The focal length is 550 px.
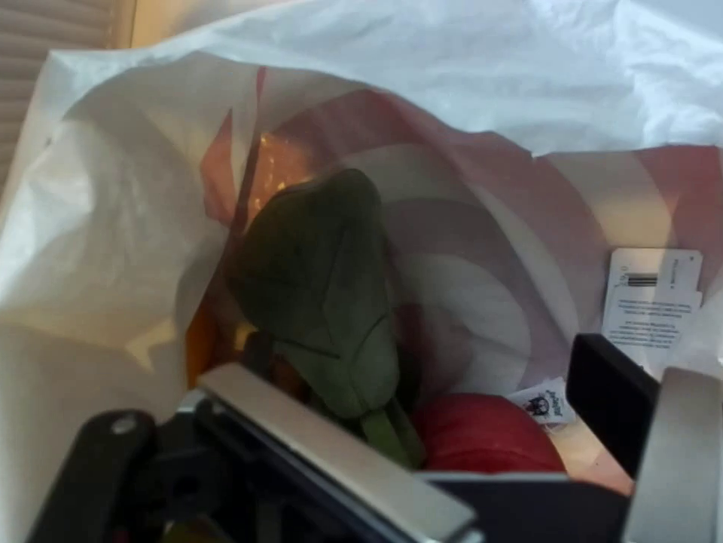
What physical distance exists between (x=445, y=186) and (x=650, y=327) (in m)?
0.096

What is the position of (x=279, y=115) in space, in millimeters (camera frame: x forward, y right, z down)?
(213, -32, -61)

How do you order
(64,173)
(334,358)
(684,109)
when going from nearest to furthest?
(64,173)
(684,109)
(334,358)

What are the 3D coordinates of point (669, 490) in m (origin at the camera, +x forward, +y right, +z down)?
(0.086, 0.045, 0.033)

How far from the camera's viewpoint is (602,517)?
0.290ft

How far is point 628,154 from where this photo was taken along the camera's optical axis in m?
0.206

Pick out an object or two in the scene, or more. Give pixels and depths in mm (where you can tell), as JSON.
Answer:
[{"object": "dark green cloth leaf", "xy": [318, 293], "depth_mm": 188}, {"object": "white plastic bag", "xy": [61, 302]}]

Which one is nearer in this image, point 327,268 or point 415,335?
point 327,268

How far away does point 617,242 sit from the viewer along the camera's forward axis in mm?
215

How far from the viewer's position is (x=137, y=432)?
3.77 inches

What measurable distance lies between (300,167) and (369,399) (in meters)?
0.094

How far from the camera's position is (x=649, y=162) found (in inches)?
8.11

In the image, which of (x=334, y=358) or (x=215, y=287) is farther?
(x=215, y=287)

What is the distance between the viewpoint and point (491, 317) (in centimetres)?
22.8

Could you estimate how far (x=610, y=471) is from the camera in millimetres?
241

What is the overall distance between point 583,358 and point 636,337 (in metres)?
0.079

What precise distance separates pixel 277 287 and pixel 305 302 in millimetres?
12

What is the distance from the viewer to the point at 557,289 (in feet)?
0.728
